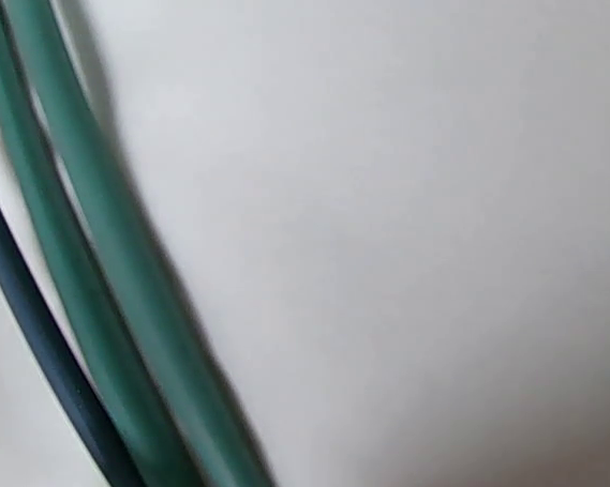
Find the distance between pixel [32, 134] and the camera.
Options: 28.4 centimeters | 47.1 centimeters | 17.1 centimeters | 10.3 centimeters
10.3 centimeters
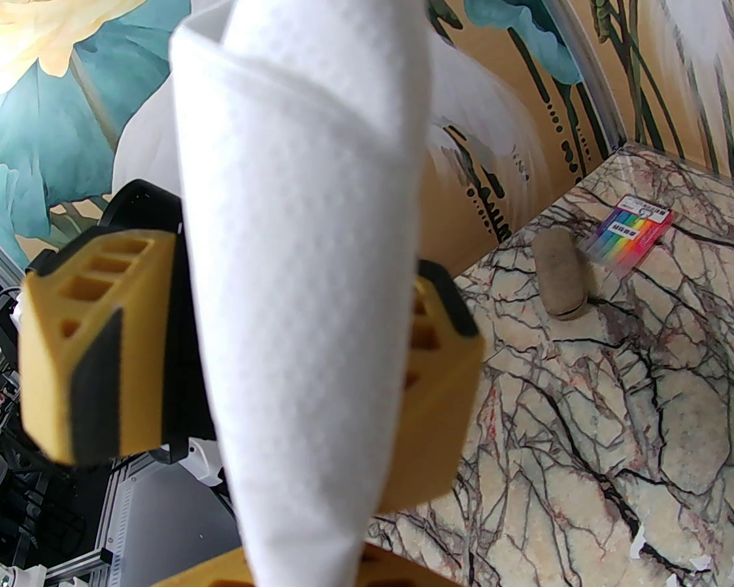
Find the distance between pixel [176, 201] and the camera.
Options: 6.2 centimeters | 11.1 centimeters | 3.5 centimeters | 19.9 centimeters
19.9 centimeters
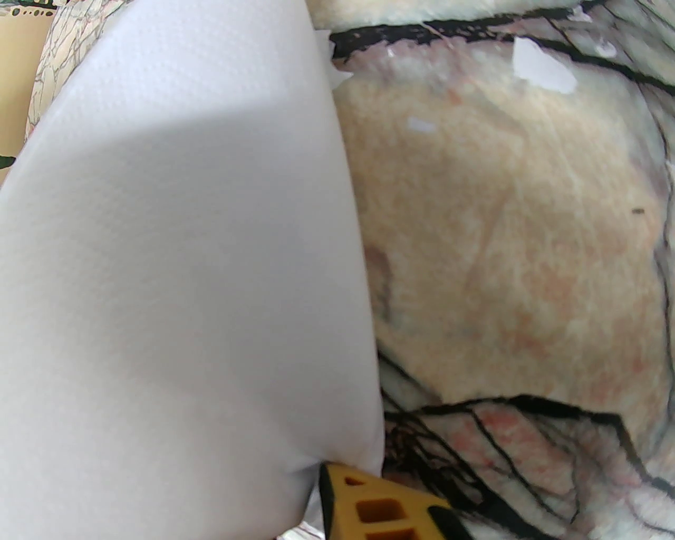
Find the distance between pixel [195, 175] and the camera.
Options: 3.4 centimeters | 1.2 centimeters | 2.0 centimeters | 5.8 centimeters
5.8 centimeters
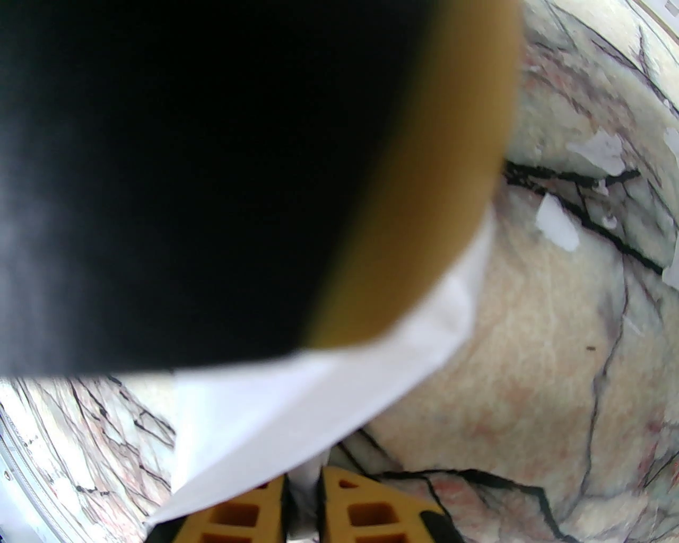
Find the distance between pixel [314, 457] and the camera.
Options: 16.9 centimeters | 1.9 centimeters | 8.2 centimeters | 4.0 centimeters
8.2 centimeters
